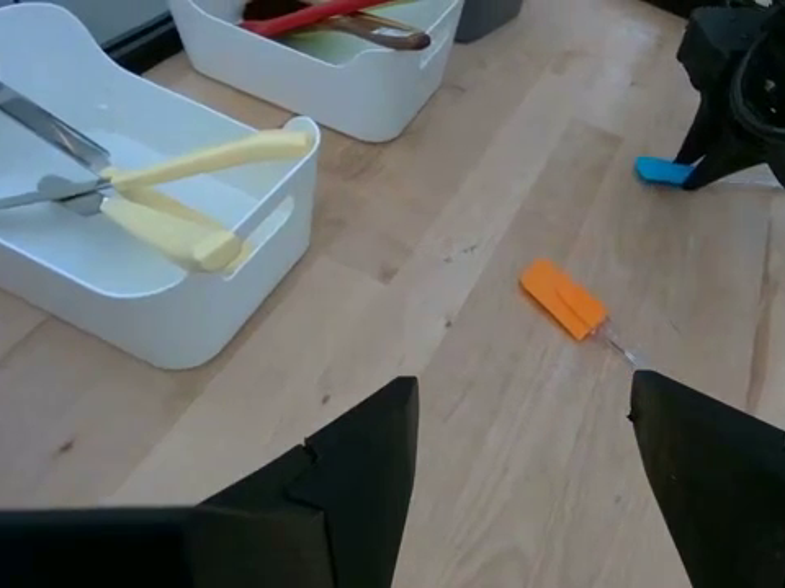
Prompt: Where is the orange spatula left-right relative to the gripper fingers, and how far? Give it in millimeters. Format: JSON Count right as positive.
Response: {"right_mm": 56}

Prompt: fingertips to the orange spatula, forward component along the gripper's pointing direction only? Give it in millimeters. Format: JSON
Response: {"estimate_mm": 216}

